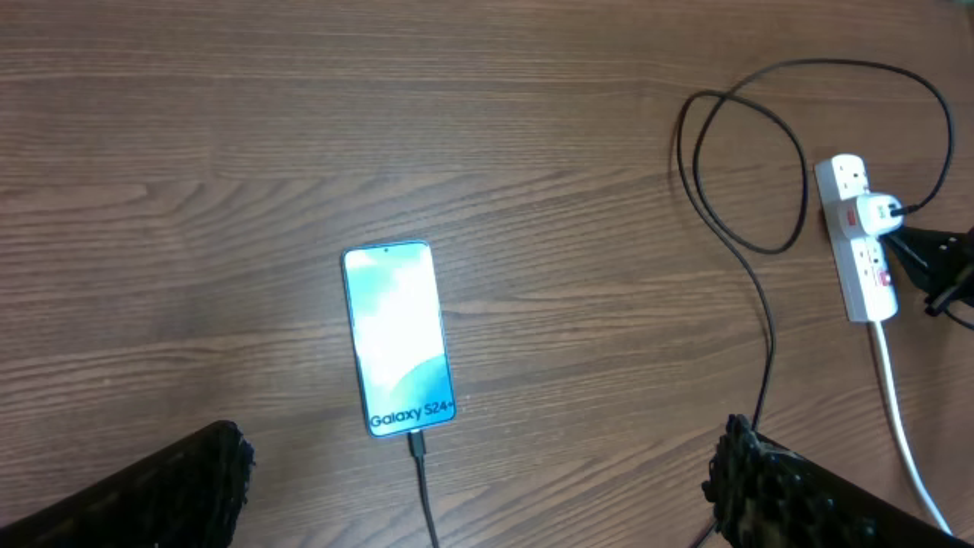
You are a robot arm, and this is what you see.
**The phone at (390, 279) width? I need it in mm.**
76

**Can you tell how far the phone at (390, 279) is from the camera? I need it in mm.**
423

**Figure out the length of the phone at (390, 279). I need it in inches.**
6.2

